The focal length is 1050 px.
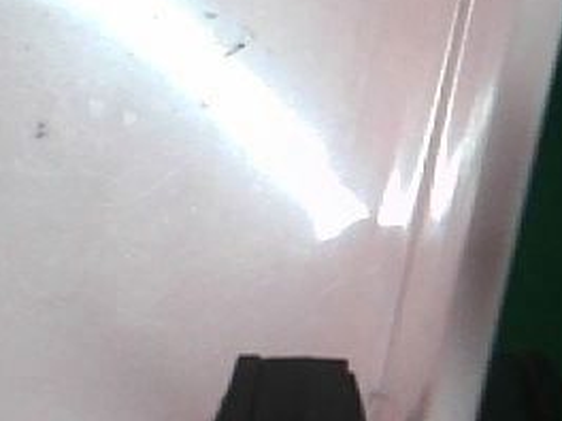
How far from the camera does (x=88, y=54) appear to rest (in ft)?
0.675

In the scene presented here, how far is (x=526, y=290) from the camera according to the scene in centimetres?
23.5

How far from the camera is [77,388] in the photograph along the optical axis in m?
0.209

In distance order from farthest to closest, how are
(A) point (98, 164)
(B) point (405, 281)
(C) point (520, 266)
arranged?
1. (C) point (520, 266)
2. (A) point (98, 164)
3. (B) point (405, 281)

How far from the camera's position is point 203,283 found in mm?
206

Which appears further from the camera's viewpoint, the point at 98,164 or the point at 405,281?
the point at 98,164

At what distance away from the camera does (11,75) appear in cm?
20.7

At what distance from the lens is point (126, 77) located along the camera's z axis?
0.674 ft

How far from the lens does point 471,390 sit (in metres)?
0.093

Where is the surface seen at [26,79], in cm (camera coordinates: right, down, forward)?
(-4.8, -2.5, 20.7)

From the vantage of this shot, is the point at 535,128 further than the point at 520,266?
No

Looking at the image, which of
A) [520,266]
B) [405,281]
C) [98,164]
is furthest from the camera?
[520,266]

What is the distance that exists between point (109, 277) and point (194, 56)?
46mm

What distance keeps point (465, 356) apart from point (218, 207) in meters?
0.114

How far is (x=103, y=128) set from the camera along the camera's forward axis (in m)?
0.207

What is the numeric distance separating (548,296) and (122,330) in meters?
0.095

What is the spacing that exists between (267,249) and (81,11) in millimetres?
58

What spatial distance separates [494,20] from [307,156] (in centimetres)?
4.6

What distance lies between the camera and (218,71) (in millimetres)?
203

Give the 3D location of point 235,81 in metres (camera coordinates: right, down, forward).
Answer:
(-0.009, -0.025, 0.203)

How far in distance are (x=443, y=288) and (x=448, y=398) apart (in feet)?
0.265

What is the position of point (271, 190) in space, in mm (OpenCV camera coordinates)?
(-2, -4, 203)

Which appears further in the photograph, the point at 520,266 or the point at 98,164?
the point at 520,266
